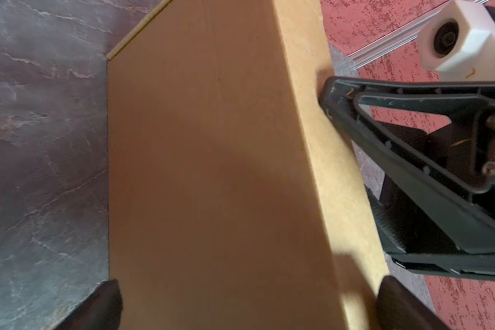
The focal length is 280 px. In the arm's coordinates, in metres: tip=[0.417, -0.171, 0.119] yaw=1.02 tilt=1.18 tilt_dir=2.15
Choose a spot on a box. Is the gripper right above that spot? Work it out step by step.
Box: at (246, 256)
Spot straight below the gripper: (103, 303)
Offset right in the picture ≈ 0.007 m
Offset up in the picture ≈ 0.012 m
Picture right, in the arm's axes = (cos(yaw), sin(yaw)) = (cos(1.02), sin(1.02)) = (0.523, 0.852)
Picture up, in the arm's axes = (-sin(yaw), cos(yaw)) = (-0.852, 0.523)
Move = offset right × picture right + offset up × picture up = 0.007 × (0.523, 0.852) + 0.012 × (-0.852, 0.523) = (-0.007, 0.012) m
Goal = tip + move = (0.417, -0.171) + (-0.007, 0.012) = (0.410, -0.159) m
Distance to move = √((-0.007)² + 0.012²) = 0.014 m
Lined up (within 0.02 m)? 0.014 < 0.02, so yes
